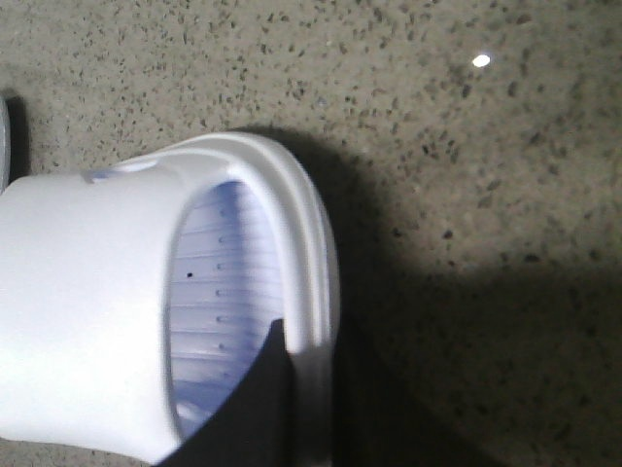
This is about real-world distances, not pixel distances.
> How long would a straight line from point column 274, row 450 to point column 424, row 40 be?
Just about 100 mm.
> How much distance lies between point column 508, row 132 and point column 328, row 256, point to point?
Around 49 mm.
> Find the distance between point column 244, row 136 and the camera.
Roughly 140 mm from the viewpoint.
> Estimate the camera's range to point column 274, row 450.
Approximately 64 mm.
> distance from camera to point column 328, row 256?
Close to 106 mm.
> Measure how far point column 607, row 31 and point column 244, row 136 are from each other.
I'd say 91 mm.
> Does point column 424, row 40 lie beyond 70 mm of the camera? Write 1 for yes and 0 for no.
1
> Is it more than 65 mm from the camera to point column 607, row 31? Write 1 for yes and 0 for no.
1
